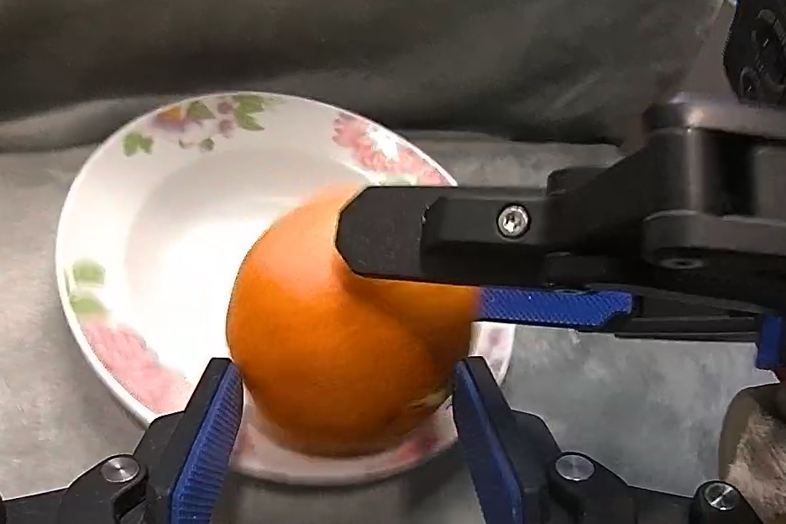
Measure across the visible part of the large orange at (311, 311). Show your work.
Physical span ≈ 6.0 cm
Edge pixels: (245, 257), (432, 410)
Apparent span = √((432 - 245)² + (410 - 257)²) = 242 px
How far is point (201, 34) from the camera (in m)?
0.22
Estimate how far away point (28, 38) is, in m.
0.19
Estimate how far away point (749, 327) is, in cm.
11.2
